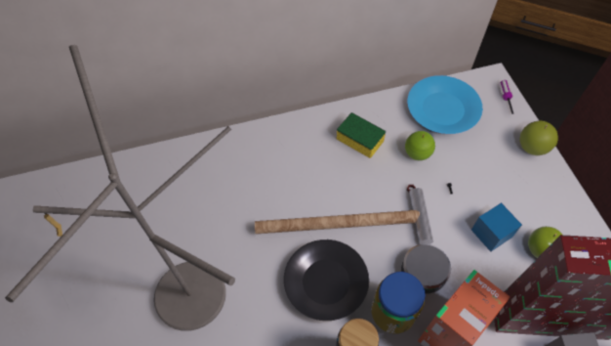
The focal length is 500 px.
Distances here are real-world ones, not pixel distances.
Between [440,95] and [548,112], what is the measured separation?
1.019m

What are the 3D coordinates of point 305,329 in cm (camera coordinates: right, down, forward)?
(-0.1, 27.0, 86.2)

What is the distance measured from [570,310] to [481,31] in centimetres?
75.1

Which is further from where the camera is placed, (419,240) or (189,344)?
(419,240)

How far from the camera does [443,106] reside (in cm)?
111.4

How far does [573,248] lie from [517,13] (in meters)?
1.577

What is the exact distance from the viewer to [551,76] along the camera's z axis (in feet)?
6.648

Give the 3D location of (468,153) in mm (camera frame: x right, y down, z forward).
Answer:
(341, -40, 1051)

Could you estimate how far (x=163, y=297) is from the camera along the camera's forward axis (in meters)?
0.883

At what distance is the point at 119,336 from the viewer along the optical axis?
0.862 metres

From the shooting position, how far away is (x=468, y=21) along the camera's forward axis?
119.8 cm

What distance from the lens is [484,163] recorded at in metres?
1.037

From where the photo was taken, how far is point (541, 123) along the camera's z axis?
1010 mm

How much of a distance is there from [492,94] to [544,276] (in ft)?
1.858

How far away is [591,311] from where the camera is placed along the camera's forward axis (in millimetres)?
724
